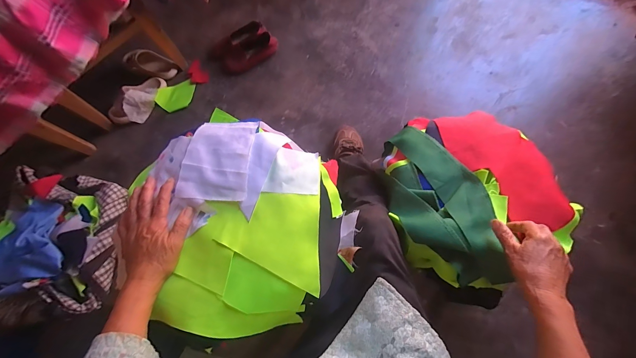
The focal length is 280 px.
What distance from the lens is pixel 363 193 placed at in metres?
0.589

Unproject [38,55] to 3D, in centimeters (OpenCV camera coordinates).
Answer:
(-61.9, -27.3, 61.4)

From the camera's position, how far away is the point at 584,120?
91.6cm

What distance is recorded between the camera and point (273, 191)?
0.427m

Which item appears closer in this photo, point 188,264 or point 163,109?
point 188,264

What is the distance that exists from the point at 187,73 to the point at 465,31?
41.69 inches

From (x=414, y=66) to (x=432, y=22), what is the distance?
8.95 inches

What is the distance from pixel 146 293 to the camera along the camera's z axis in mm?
363

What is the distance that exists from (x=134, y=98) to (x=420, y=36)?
106.1 cm

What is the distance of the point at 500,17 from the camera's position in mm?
1044

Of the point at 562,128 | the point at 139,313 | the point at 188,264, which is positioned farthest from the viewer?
the point at 562,128

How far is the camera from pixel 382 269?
43.5 centimetres

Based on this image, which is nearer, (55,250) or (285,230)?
(285,230)

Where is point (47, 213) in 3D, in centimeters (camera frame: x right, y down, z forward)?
(-81.7, 10.4, 83.8)

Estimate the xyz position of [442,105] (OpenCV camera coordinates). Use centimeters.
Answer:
(43.6, -25.8, 97.2)

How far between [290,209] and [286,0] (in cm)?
103.2

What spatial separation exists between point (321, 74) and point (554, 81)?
0.826 m

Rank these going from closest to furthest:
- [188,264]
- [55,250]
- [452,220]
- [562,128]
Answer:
[188,264] → [452,220] → [55,250] → [562,128]

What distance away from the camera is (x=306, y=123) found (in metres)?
0.977

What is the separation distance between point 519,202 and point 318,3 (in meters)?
1.030

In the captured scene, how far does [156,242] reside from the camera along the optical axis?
39.2cm

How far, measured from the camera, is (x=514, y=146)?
1.768 ft

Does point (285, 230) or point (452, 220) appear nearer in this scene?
point (285, 230)
